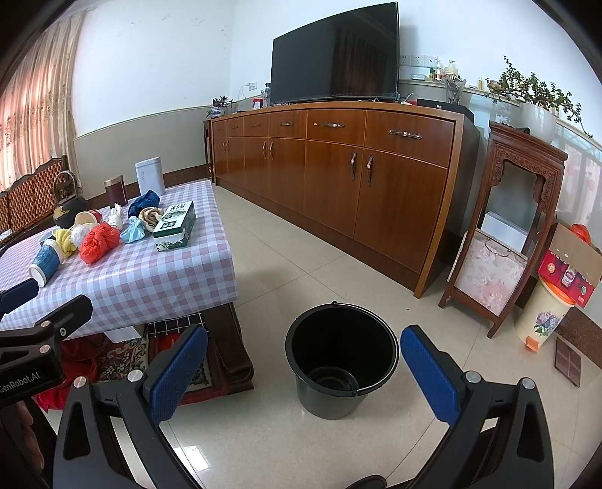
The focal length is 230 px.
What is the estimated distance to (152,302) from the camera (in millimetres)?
310

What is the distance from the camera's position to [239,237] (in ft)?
4.39

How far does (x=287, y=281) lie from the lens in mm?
998

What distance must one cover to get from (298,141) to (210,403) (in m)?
1.25

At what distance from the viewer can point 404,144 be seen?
2.400ft

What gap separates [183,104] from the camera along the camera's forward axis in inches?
78.96

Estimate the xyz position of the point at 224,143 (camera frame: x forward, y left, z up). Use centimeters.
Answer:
(188.5, 74.4, 109.1)

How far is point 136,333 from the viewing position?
0.52 m

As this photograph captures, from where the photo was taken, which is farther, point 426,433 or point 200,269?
point 426,433

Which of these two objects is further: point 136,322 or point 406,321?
point 406,321

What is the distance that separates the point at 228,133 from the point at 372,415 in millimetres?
2195

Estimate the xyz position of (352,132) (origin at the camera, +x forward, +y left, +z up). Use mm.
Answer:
(884, -213, 552)

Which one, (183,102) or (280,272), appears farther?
(183,102)

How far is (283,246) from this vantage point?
1253mm

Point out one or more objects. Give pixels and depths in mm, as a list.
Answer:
- empty black bucket (341, 361): 610 mm

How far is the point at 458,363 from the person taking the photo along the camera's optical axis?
611 mm

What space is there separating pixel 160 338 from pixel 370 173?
0.98 metres

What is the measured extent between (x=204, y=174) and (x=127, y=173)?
3.422 ft
